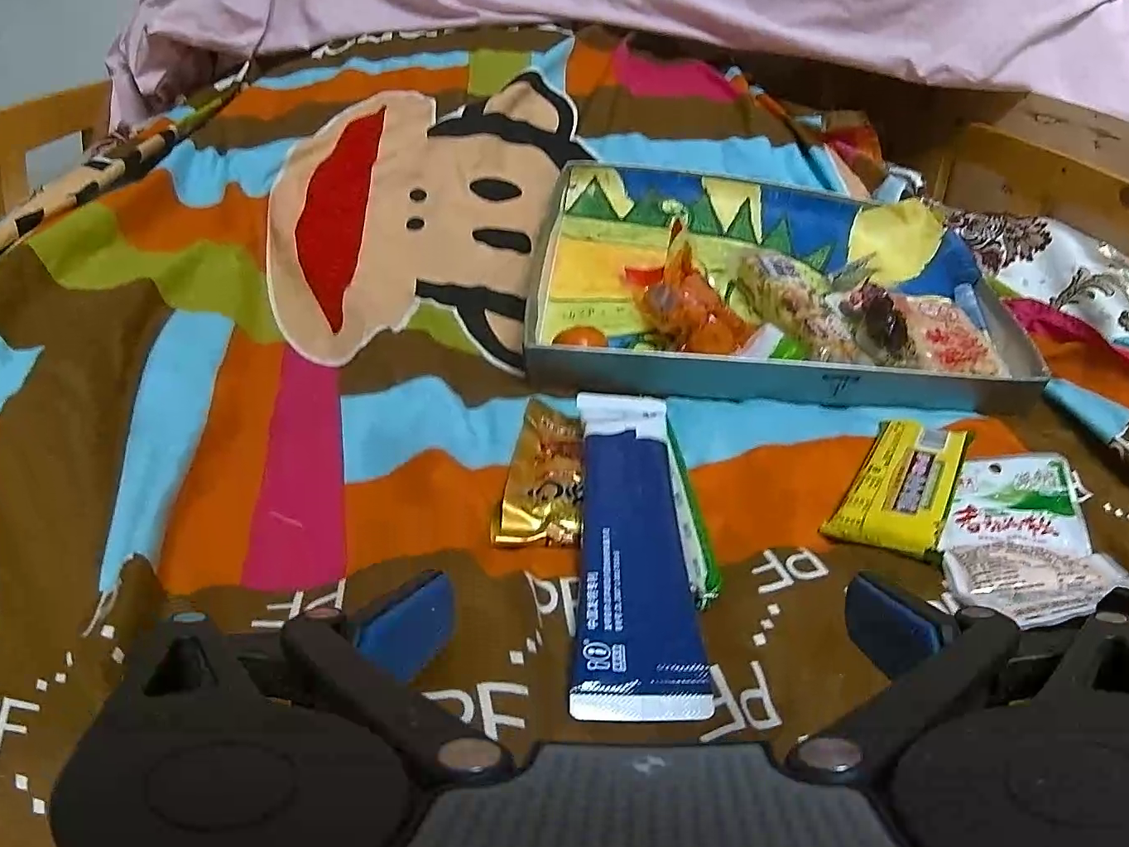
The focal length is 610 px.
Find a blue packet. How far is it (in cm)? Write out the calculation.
Location: (637, 555)
Edges: (581, 557), (702, 561)
Size in pixels = √((702 − 581)² + (561 − 557)²) = 121 px
Actual size ≈ 4.6 cm
Depth = focal length × actual size ÷ size in pixels = 610 × 4.6 ÷ 121 = 23.2 cm
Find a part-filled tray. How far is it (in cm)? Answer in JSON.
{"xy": [780, 382], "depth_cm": 34.9}
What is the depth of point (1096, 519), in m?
0.272
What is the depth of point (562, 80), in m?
0.536
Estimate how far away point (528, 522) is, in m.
0.241
